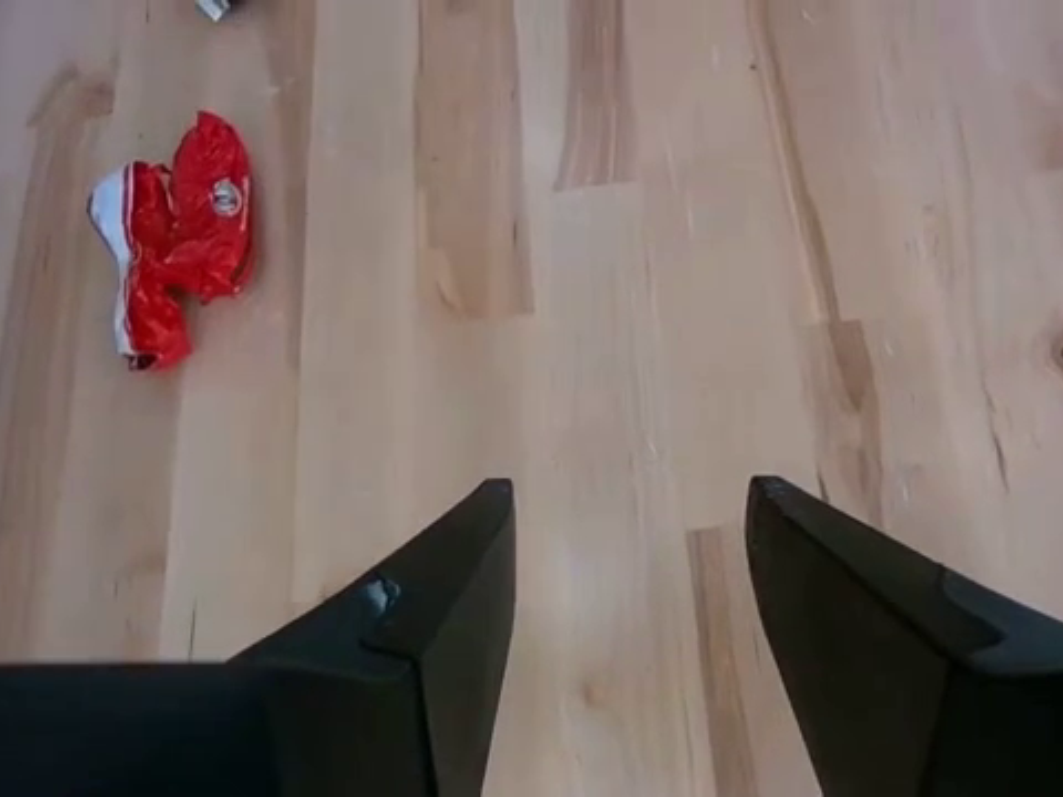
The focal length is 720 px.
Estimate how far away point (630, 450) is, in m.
0.237
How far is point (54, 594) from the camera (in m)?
0.246
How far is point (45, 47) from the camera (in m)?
0.320
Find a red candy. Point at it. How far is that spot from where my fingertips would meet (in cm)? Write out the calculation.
Where the fingertips would meet: pixel (653, 516), depth: about 10.9 cm
Red candy: pixel (169, 213), depth: about 26.5 cm
Ahead = object depth - fingertip depth = 26.5 - 10.9 = 15.6 cm
Right of the fingertips: about -16.4 cm
Down from the fingertips: about -8.5 cm
Distance = sqrt(ahead^2 + right^2 + down^2) = sqrt(15.6^2 + (-16.4)^2 + (-8.5)^2) = 24.2 cm
